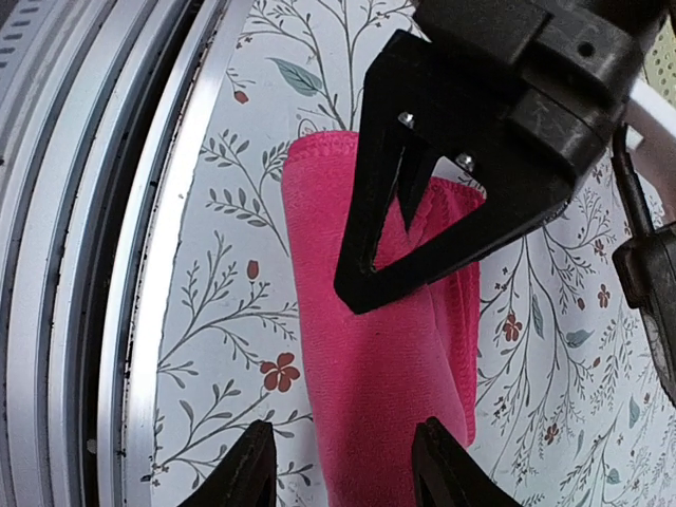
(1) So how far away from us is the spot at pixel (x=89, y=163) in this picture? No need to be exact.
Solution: 15 centimeters
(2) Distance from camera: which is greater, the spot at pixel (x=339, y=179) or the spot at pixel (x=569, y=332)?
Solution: The spot at pixel (x=569, y=332)
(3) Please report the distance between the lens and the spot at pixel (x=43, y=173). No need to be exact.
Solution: 14 centimeters
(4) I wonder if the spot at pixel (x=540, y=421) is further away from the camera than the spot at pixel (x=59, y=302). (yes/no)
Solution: Yes
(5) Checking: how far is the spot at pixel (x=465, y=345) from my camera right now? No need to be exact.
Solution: 17 centimeters
